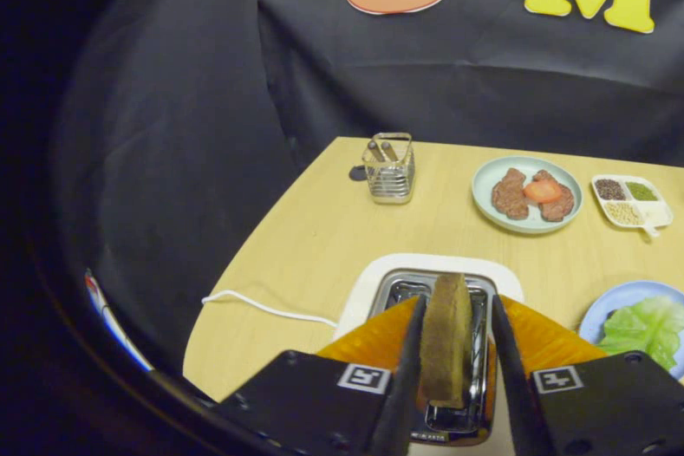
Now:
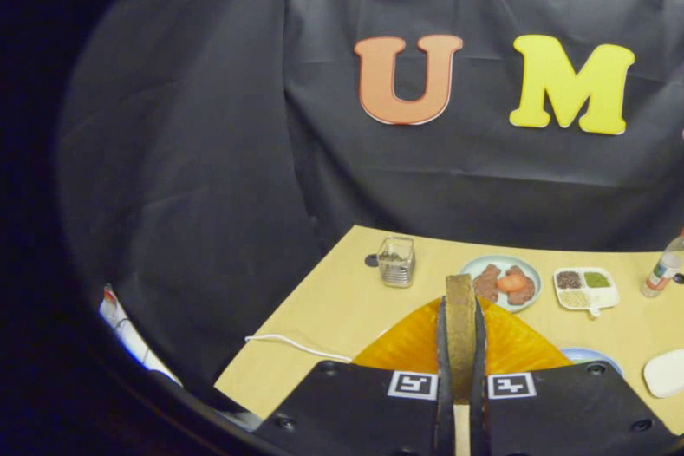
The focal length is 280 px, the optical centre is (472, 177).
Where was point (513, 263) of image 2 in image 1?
[540, 167]
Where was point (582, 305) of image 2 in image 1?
[633, 222]
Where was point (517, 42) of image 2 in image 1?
out of view
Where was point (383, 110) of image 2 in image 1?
[372, 1]
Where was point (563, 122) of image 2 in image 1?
[587, 13]
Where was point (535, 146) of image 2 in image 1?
[555, 36]
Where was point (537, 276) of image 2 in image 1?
[573, 182]
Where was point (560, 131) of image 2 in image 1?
[583, 22]
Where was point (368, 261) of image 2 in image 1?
[353, 174]
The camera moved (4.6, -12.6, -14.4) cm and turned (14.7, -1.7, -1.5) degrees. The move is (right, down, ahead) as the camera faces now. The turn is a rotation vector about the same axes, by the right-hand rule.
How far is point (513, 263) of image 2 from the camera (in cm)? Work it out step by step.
In image 1: (540, 167)
Lens distortion: too large to triangulate
Depth by eye ~ 66.9 cm
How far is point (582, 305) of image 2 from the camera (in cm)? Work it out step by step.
In image 1: (633, 222)
Lens distortion: too large to triangulate
Depth by eye ~ 52.3 cm
